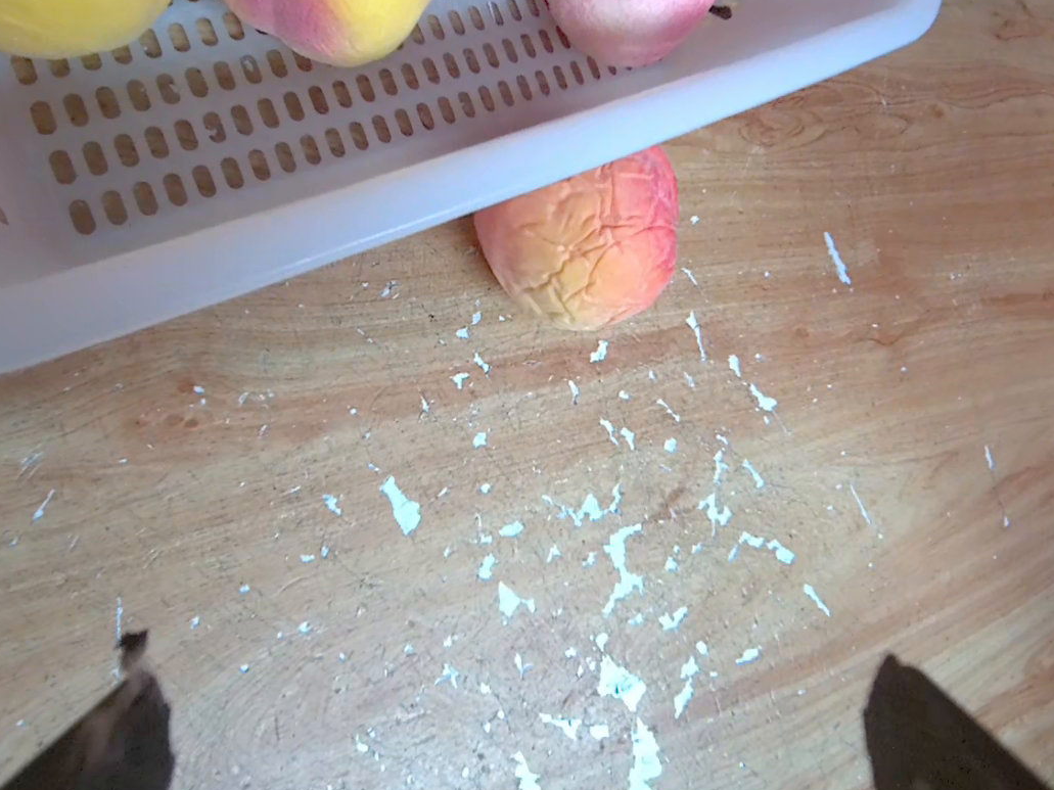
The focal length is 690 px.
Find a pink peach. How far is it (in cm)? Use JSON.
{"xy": [576, 242], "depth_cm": 22.6}
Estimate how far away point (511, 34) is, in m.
0.29
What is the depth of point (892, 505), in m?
0.34
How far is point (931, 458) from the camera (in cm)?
36.1
